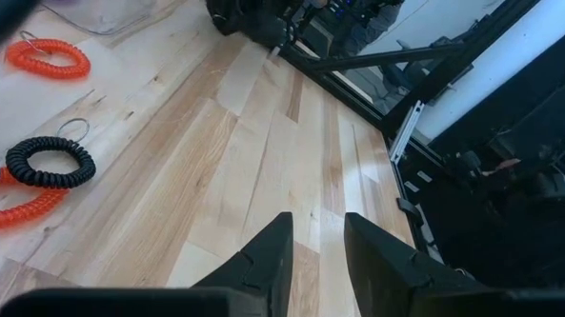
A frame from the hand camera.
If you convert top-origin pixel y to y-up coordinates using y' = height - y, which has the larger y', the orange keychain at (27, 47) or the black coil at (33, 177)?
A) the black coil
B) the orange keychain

B

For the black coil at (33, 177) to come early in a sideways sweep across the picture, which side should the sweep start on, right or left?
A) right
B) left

B

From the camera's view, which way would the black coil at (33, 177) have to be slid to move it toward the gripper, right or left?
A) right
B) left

A

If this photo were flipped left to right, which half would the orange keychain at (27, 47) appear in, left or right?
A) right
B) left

A

